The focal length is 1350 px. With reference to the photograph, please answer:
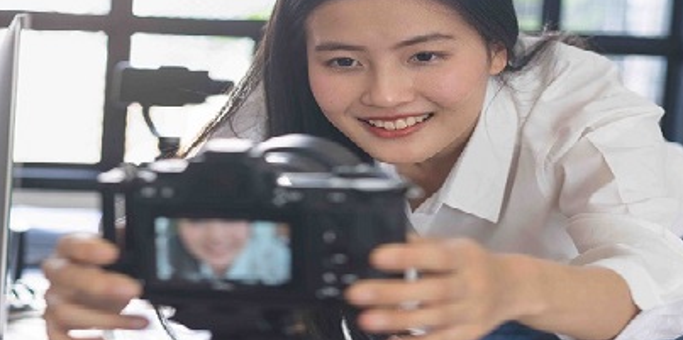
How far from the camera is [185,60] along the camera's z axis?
3.60m

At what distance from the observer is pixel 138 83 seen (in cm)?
185

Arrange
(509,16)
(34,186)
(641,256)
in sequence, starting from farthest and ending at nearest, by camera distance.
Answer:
(34,186)
(509,16)
(641,256)

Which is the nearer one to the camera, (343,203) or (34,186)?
(343,203)

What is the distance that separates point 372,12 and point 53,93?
7.99ft

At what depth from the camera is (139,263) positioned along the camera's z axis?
0.86 meters

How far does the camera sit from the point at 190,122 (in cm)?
271

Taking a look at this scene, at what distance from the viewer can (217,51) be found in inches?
142

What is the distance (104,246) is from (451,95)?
56 centimetres

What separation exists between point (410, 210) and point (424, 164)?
66 millimetres

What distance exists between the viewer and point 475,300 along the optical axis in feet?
2.95

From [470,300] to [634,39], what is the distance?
115 inches

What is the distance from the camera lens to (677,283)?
1.21 m

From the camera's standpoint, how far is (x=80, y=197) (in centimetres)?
357

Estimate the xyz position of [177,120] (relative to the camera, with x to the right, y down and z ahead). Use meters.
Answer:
(-0.28, -0.09, 2.34)

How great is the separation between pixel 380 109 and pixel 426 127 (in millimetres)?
71

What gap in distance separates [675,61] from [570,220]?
7.99ft

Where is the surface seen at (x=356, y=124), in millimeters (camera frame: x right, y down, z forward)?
(15, -46, 1357)

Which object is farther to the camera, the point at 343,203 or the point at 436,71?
the point at 436,71

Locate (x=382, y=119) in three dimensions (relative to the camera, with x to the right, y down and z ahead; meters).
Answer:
(0.04, -0.05, 1.35)

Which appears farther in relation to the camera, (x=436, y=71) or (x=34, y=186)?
(x=34, y=186)

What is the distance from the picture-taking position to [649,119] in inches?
57.0

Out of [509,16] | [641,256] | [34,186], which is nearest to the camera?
[641,256]
